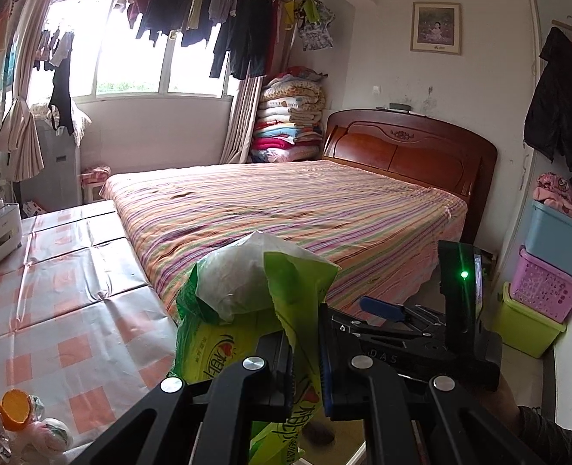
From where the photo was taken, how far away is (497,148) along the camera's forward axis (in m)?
1.470

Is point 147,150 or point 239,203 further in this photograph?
point 147,150

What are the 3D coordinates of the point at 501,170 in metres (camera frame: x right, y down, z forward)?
(1.625, -0.499, 1.479)

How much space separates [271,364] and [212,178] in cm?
128.2

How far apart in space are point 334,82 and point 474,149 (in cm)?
163.2

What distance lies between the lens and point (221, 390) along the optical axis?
6.3 centimetres

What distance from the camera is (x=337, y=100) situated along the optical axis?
99.26 inches

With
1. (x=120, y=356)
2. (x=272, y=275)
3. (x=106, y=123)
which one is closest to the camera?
(x=272, y=275)

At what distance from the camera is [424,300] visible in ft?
3.967

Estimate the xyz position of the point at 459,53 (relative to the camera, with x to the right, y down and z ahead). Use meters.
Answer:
(1.410, -1.547, 1.474)

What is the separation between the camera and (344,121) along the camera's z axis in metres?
2.453

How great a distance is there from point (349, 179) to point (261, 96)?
1714 mm

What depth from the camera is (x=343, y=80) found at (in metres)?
2.403

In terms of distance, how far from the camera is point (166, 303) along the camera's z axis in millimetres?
455

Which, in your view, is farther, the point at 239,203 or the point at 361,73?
the point at 361,73

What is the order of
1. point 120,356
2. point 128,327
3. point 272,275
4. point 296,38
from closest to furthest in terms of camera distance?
point 272,275 → point 120,356 → point 128,327 → point 296,38

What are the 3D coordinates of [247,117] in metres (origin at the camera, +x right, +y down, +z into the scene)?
(-0.450, -1.277, 2.738)

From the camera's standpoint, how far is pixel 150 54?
1978 millimetres

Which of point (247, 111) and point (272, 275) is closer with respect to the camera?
point (272, 275)

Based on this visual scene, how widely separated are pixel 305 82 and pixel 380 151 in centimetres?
110.6

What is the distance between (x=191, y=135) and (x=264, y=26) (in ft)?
4.558

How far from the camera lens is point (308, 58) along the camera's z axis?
8.698ft

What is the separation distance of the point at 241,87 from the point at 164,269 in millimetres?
2748
